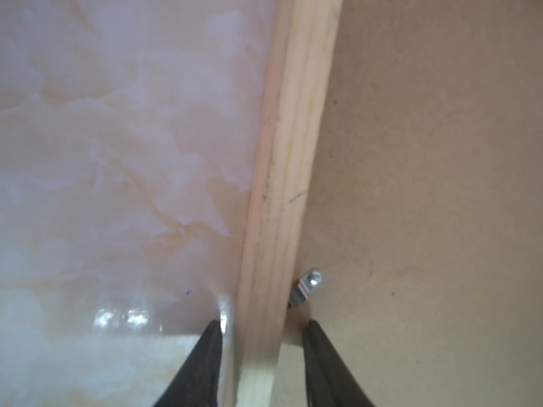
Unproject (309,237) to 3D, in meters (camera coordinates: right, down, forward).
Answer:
(0.016, 0.013, 0.096)

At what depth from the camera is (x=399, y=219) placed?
0.104 m

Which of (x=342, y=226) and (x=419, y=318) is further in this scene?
(x=419, y=318)

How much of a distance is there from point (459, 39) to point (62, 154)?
0.483 ft

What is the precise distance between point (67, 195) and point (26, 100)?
0.027 metres

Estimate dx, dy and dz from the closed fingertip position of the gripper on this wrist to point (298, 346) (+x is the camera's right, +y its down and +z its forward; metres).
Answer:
(0.017, 0.011, 0.012)

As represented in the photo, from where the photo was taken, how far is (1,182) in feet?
0.214

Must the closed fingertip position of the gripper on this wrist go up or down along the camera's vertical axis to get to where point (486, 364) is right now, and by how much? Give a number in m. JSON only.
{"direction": "down", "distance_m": 0.044}

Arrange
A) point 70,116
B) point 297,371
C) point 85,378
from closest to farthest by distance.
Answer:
point 70,116
point 85,378
point 297,371

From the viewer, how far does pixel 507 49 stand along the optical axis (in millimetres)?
99

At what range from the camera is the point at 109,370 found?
0.289 feet

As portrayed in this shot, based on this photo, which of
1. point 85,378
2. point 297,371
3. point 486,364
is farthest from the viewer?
point 486,364

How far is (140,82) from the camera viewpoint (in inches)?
2.72

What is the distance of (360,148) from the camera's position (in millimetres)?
90

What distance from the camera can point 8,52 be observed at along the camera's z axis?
0.059 meters

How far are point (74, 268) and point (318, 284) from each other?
94mm

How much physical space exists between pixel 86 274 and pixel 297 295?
0.081 metres

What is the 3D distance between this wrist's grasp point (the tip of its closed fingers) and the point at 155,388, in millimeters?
50

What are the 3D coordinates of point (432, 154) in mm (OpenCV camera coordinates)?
(68, -20, 100)

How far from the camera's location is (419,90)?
9.2cm

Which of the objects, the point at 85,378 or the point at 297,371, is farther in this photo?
the point at 297,371

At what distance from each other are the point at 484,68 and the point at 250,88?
9.8 centimetres

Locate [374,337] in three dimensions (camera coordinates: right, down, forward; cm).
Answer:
(5.3, 6.6, 12.1)

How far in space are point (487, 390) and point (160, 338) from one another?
209mm

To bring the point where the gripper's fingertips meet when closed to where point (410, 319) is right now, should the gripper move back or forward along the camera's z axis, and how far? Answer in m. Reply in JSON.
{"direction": "forward", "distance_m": 0.029}

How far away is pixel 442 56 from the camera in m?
0.092
